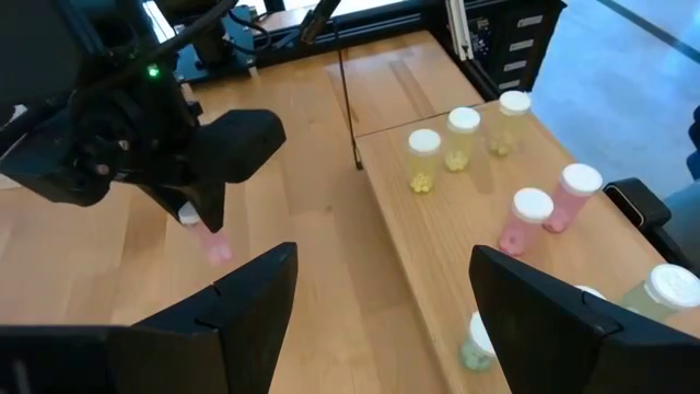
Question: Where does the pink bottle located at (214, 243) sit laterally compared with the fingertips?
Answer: left by 142 millimeters

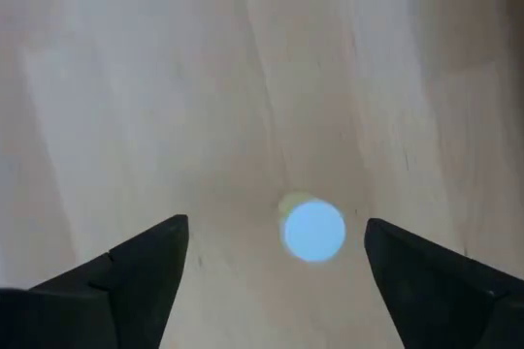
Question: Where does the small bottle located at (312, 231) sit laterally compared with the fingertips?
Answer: right by 17 millimeters

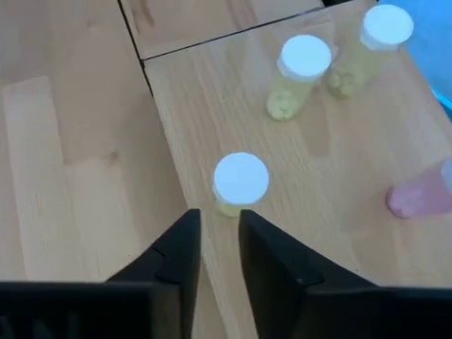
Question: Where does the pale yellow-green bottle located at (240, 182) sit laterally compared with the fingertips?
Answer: right by 13 millimeters

